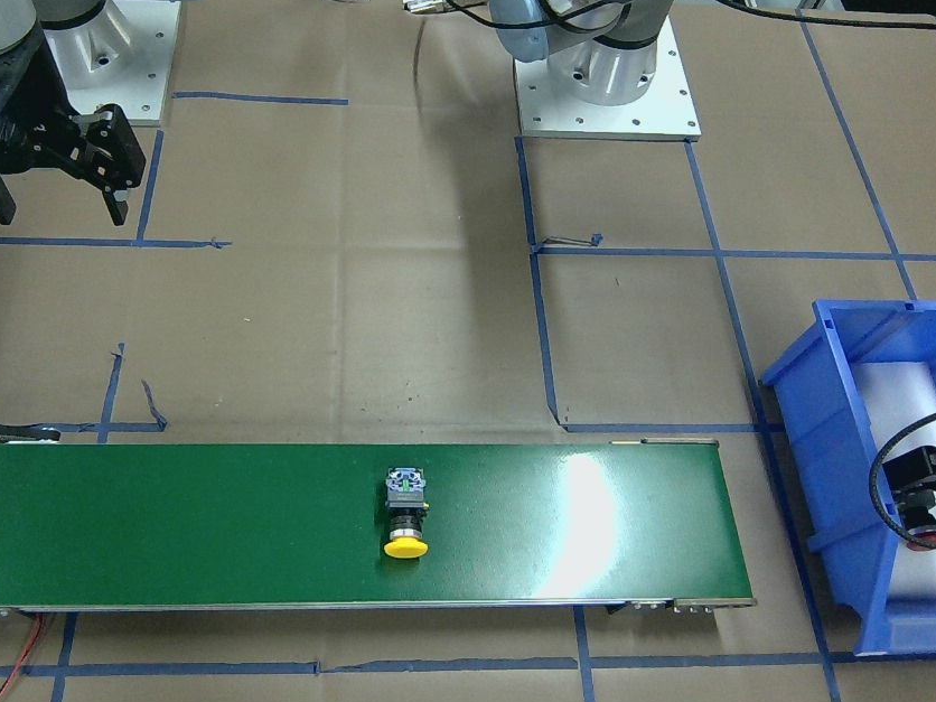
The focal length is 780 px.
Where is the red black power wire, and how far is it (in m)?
(29, 648), 0.727 m
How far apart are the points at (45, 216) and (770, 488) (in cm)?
90.9
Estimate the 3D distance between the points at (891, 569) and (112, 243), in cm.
89.3
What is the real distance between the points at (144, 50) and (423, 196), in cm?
45.5
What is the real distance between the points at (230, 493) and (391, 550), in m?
0.16
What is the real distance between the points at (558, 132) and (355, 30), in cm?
34.1
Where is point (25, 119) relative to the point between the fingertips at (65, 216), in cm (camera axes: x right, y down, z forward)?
2.4, -5.0, -11.9
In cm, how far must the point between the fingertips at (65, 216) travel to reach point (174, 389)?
28.4
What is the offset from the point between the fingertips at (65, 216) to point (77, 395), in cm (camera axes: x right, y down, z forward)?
-8.1, 17.0, 22.0
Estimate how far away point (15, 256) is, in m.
0.94
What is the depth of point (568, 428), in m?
0.87
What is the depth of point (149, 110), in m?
1.05
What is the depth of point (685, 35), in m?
1.20
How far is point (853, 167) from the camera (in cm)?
108.7
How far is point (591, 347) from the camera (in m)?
0.92
